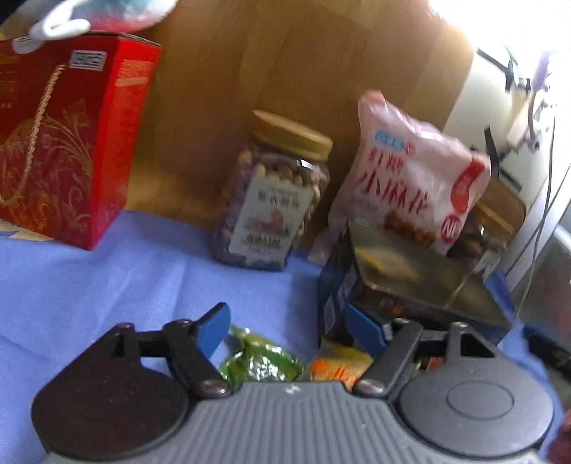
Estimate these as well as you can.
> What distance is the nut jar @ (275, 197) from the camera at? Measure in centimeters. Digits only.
24.1
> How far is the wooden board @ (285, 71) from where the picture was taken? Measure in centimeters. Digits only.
25.2
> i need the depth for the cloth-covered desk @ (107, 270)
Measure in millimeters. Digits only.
188
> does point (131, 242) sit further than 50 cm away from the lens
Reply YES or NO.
NO
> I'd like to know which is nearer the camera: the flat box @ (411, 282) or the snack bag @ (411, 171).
flat box
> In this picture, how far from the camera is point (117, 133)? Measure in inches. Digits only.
7.3
